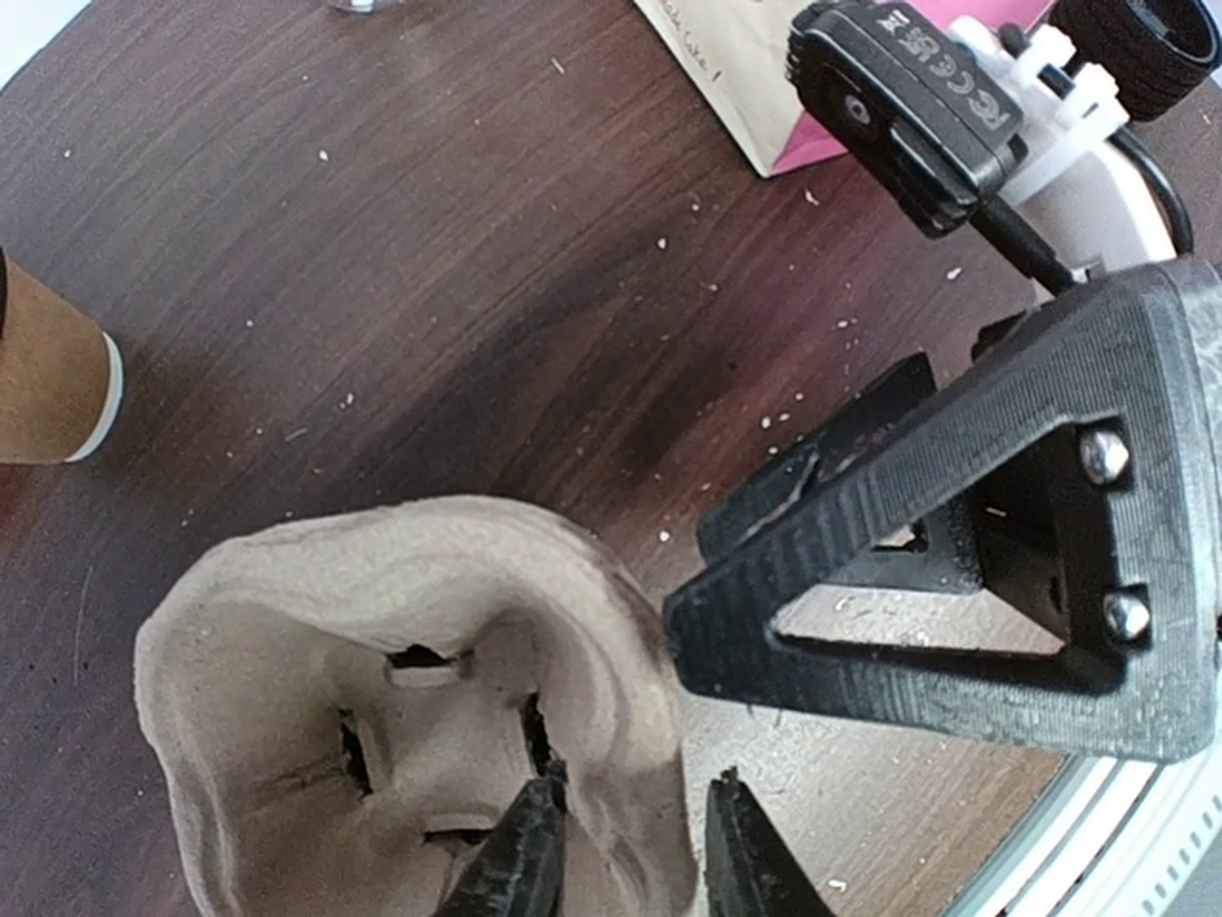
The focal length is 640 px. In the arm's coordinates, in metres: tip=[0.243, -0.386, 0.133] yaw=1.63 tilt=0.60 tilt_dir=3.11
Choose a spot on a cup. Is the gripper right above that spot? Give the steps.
Cup: at (86, 377)
Going straight down, the gripper lands at: (633, 799)
Gap right in the picture ~ -0.211 m
Gap up in the picture ~ 0.106 m
Picture right, in the arm's axes = (cos(yaw), sin(yaw)) = (cos(1.63), sin(1.63)) = (-0.059, 0.998)
Picture up, in the arm's axes = (-sin(yaw), cos(yaw)) = (-0.998, -0.059)
Move = gap right * picture right + gap up * picture up = -0.211 * (-0.059, 0.998) + 0.106 * (-0.998, -0.059) = (-0.093, -0.217) m
Target = tip + move = (0.243, -0.386) + (-0.093, -0.217) = (0.150, -0.603) m
Length of the move = sqrt((-0.093)**2 + (-0.217)**2) = 0.236 m
Lined up (within 0.02 m)? 0.236 >= 0.02, so no
